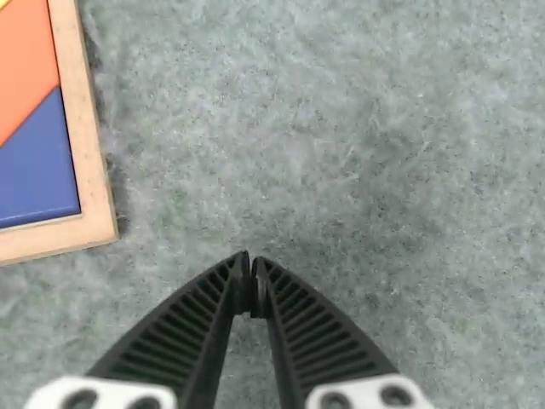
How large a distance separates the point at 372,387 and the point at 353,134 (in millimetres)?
121

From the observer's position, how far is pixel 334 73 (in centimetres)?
17.9

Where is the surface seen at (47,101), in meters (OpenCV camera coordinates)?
(-0.082, -0.036, 0.144)

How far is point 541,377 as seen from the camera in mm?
162

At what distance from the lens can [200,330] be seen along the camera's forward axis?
9.4cm

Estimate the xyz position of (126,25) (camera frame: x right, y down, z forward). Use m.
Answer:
(-0.061, -0.075, 0.167)

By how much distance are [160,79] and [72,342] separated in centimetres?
10.7

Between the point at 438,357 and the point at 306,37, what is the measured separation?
15.1 cm

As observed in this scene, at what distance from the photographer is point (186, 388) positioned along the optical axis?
7.7 centimetres

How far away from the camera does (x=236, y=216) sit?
15.6cm

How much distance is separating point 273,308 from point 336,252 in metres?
0.065

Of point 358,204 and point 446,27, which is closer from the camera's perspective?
point 358,204

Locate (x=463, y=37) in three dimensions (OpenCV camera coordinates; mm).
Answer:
(100, -83, 199)

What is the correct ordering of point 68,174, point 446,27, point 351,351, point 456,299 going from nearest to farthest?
point 351,351 → point 68,174 → point 456,299 → point 446,27

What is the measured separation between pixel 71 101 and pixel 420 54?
0.159 meters

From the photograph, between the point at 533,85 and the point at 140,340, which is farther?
the point at 533,85

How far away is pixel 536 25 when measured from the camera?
8.29 inches

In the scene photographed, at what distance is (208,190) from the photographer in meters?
0.157

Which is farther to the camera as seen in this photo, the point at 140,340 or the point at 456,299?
the point at 456,299

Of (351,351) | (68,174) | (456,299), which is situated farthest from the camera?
(456,299)

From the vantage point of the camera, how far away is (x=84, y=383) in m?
0.072

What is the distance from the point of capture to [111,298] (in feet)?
0.461

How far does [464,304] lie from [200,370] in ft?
0.418
